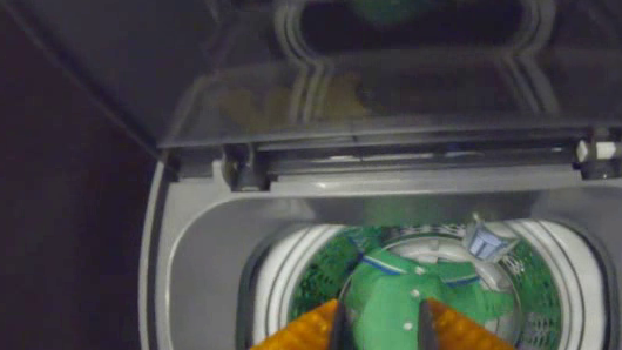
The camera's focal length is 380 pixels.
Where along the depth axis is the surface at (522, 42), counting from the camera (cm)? approx. 12.1cm
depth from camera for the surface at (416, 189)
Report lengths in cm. approx. 19.1cm
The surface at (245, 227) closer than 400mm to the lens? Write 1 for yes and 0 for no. 1
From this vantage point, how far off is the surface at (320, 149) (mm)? approx. 212mm
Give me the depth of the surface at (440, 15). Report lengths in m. approx. 0.118m
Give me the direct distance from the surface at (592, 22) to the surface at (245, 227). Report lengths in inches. approx. 9.1in
